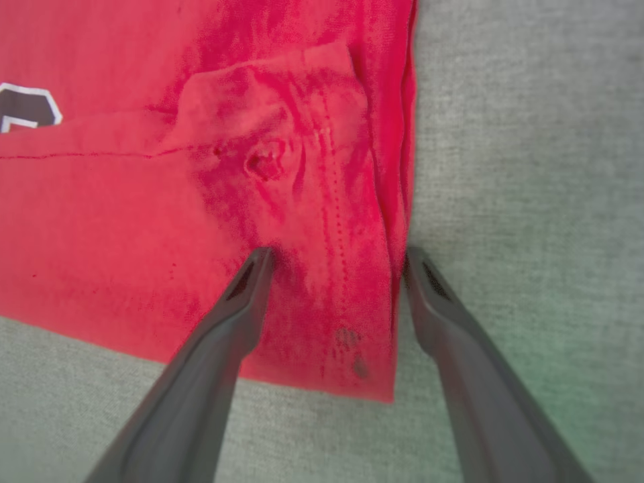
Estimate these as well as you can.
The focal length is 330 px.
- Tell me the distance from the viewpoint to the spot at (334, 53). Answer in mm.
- 93 mm
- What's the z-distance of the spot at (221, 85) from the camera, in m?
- 0.10 m
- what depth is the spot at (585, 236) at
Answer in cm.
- 8 cm
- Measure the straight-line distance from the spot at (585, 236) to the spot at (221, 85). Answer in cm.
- 11 cm
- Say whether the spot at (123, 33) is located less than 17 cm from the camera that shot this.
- yes
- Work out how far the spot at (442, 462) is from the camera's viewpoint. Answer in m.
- 0.10 m
